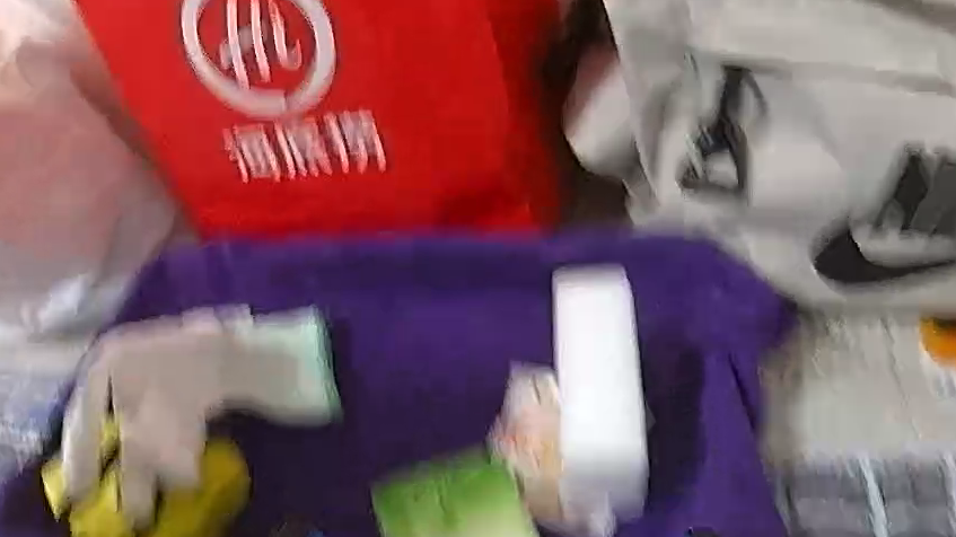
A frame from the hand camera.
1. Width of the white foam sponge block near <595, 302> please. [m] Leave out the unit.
0.03
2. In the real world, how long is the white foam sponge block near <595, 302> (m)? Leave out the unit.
0.09
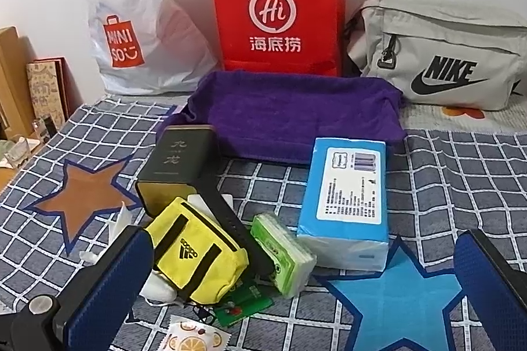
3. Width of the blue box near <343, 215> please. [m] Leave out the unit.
0.09
